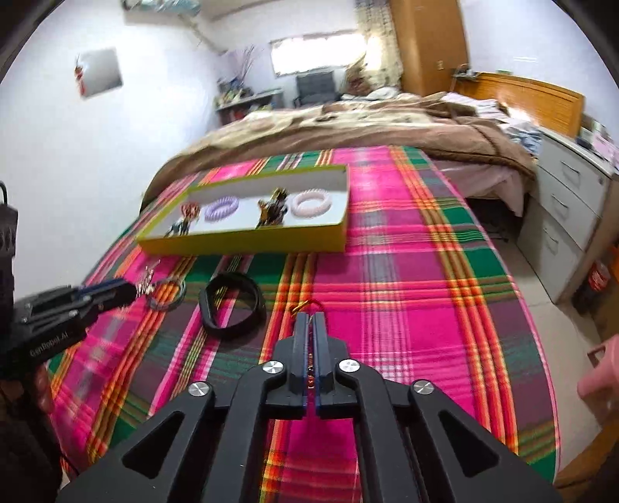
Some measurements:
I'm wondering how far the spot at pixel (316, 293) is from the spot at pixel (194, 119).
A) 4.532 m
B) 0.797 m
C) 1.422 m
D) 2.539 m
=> D
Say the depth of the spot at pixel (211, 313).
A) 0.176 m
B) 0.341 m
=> A
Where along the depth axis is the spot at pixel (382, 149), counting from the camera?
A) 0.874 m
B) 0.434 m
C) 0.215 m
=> B
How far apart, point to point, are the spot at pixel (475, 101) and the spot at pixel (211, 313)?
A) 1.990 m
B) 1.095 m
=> A
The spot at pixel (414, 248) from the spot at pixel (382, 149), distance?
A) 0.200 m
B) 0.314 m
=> B
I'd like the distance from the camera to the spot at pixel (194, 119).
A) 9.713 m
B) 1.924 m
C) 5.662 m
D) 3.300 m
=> B
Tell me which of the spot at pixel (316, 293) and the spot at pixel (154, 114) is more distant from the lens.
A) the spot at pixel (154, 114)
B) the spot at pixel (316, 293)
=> A
